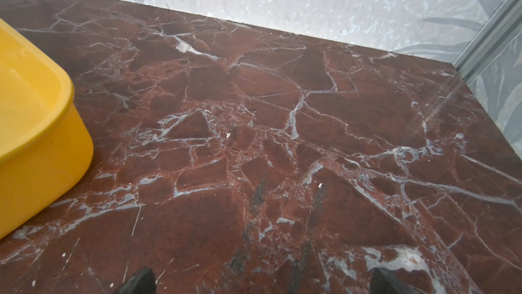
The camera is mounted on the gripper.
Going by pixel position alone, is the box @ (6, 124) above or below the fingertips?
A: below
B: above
B: above
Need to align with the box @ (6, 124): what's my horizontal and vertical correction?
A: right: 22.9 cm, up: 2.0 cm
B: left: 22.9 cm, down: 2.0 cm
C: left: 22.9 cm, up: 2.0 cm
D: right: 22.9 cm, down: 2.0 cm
C: left: 22.9 cm, up: 2.0 cm
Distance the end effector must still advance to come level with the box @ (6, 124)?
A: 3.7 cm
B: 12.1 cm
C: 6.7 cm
B: 12.1 cm
